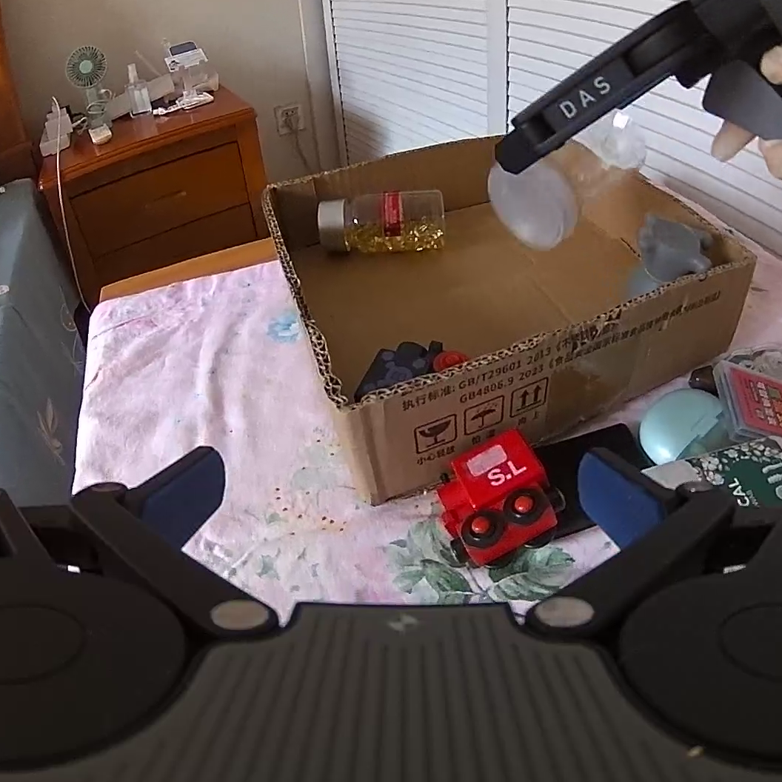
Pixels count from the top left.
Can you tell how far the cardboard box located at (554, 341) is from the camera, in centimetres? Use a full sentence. Seen from the camera, the cardboard box located at (554, 341) lies at a depth of 23.6 centimetres.
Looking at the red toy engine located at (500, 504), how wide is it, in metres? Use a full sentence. The red toy engine located at (500, 504) has a width of 0.050 metres.
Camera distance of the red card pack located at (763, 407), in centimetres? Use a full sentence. In camera coordinates, the red card pack located at (763, 407) has a depth of 25.4 centimetres.
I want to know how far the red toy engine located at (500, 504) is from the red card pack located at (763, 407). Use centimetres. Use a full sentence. Measured point to point, the red toy engine located at (500, 504) and the red card pack located at (763, 407) are 16.0 centimetres apart.
